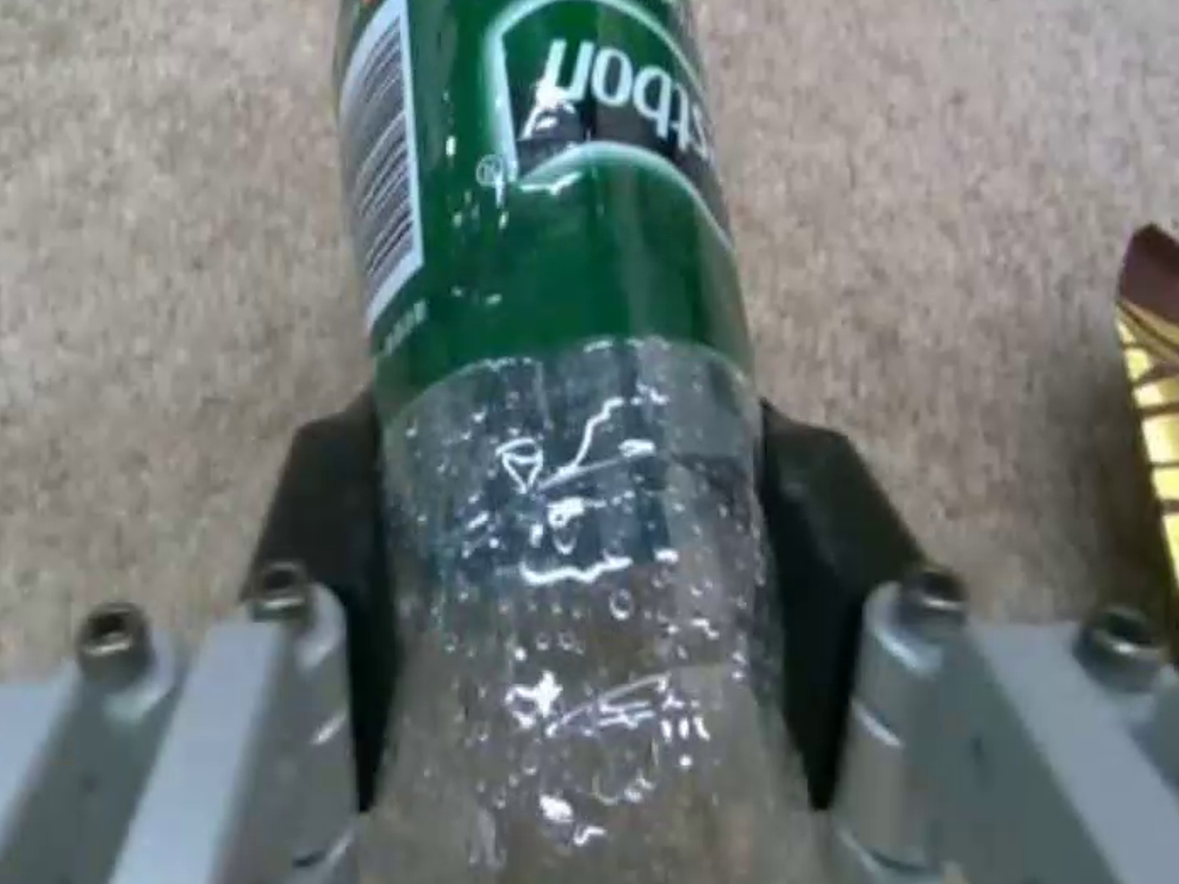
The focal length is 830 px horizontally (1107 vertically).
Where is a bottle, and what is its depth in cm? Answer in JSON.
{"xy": [609, 482], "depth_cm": 9.0}
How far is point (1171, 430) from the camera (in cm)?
12.4
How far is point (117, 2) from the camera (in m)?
0.18
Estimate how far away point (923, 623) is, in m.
0.08
